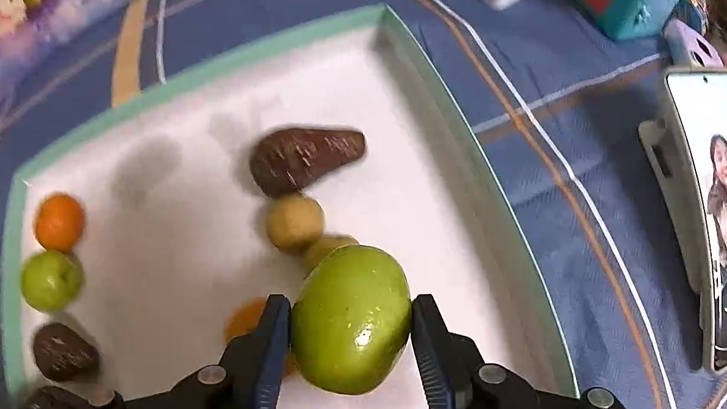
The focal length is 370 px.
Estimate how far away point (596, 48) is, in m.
0.20
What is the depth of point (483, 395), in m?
0.07
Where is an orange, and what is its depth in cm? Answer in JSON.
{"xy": [59, 220], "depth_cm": 17.4}
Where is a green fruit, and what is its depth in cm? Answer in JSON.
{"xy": [350, 313], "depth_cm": 10.1}
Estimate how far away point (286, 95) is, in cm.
21.0
